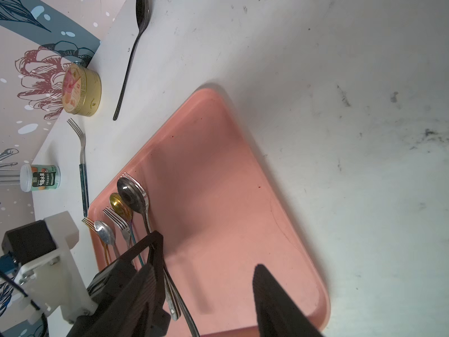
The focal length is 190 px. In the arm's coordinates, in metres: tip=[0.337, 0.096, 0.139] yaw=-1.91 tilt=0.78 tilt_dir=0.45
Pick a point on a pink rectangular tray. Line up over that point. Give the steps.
Pink rectangular tray: pixel (217, 214)
Spot straight below the gripper: (273, 224)
Offset right in the image ≈ -0.068 m
Offset up in the image ≈ 0.003 m
Image right, in the arm's axes = (cos(yaw), sin(yaw)) = (cos(-1.91), sin(-1.91)) = (-0.333, -0.943)
Image up, in the arm's axes = (-sin(yaw), cos(yaw)) = (0.943, -0.333)
Move = offset right · image right + offset up · image up = -0.068 · (-0.333, -0.943) + 0.003 · (0.943, -0.333) = (0.025, 0.063) m
New position = tip + move = (0.337, 0.096) + (0.025, 0.063) = (0.362, 0.159) m
Distance to move = √(0.025² + 0.063²) = 0.068 m
Lined up already (within 0.02 m)? 0.068 ≥ 0.02, so no
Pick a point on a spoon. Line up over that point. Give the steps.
Spoon: pixel (141, 22)
Spot straight below the gripper: (273, 224)
Offset right in the image ≈ -0.211 m
Offset up in the image ≈ 0.292 m
Image right, in the arm's axes = (cos(yaw), sin(yaw)) = (cos(-1.91), sin(-1.91)) = (-0.333, -0.943)
Image up, in the arm's axes = (-sin(yaw), cos(yaw)) = (0.943, -0.333)
Move = offset right · image right + offset up · image up = -0.211 · (-0.333, -0.943) + 0.292 · (0.943, -0.333) = (0.346, 0.102) m
New position = tip + move = (0.337, 0.096) + (0.346, 0.102) = (0.683, 0.198) m
Distance to move = √(0.346² + 0.102²) = 0.361 m
Lined up already (within 0.02 m)? 0.361 ≥ 0.02, so no
